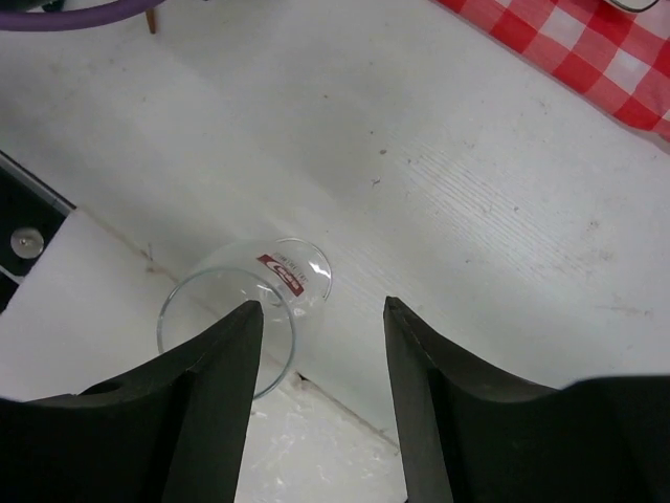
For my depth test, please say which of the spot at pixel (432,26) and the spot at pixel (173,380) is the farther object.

the spot at pixel (432,26)

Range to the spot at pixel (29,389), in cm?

about 38.5 centimetres

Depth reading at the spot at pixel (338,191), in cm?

about 37.1 centimetres

